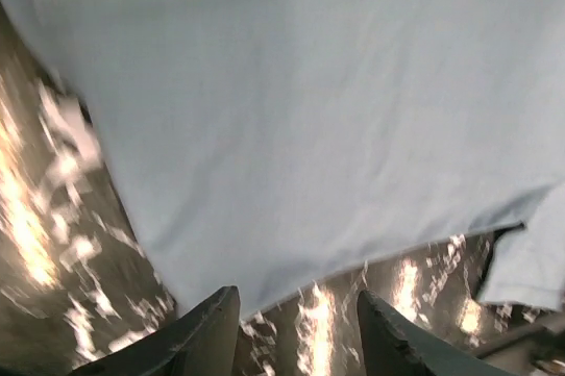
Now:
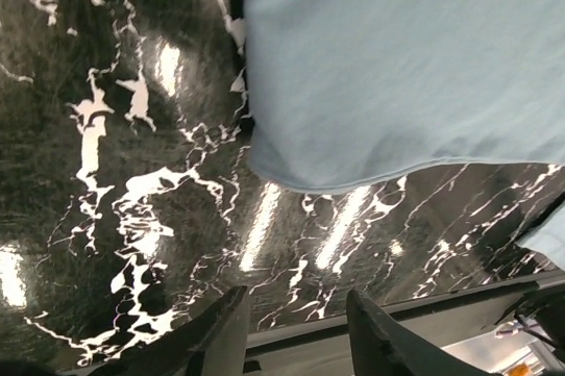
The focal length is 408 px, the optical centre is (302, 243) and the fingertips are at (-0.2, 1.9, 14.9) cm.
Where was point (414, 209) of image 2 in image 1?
[342, 306]
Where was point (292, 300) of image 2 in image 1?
out of view
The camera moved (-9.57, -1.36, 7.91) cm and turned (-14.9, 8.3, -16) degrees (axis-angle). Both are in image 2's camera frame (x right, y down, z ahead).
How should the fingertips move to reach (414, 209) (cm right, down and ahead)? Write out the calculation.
Same point in image 1: (342, 306)
Lens distortion: small
With the camera's turn undone = (342, 306) rotated by (14.9, -8.3, 16) degrees = (279, 201)
Shift in x = 279 - 414 = -135 px
Pixels from centre = 279 - 302 = -23 px
Depth = (focal length * move right - pixels from centre * move ahead) / shift = (408 * (-9.57) - (-23) * 7.91) / (-135) = (-3904.56 - (-181.93)) / (-135) = -3722.63 / (-135) = 27.6 cm
Right of the camera = (x - centre x) * depth / focal length = (414 - 302) * 27.6 / 408 = 7.6 cm
Down from the camera = (y - centre y) * depth / focal length = (209 - 243) * 27.6 / 408 = -2.3 cm
From the fingertips = (right, down, depth) - fingertips = (7.6, -2.3, 27.6) - (-0.2, 1.9, 14.9) = (7.8, -4.2, 12.7) cm
Is that point where the fingertips would close? no
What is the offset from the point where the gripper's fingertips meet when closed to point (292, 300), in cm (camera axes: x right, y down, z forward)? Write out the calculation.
Same point in image 1: out of view, so can't triangulate
Depth ~ 30.5 cm
Right of the camera = (x - centre x) * depth / focal length = (292 - 302) * 30.5 / 408 = -0.7 cm
Down from the camera = (y - centre y) * depth / focal length = (300 - 243) * 30.5 / 408 = 4.3 cm
From the fingertips = (right, down, depth) - fingertips = (-0.7, 4.3, 30.5) - (-0.2, 1.9, 14.9) = (-0.5, 2.4, 15.6) cm
Is that point where the fingertips would close? no
